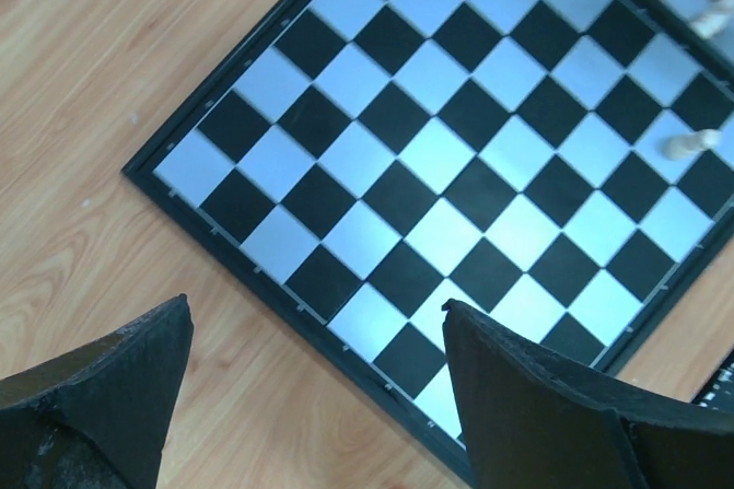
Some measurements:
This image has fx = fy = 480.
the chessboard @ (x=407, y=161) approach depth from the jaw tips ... 15.0 centimeters
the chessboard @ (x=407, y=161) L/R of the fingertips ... right
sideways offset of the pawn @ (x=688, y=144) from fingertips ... right 23.3 centimeters
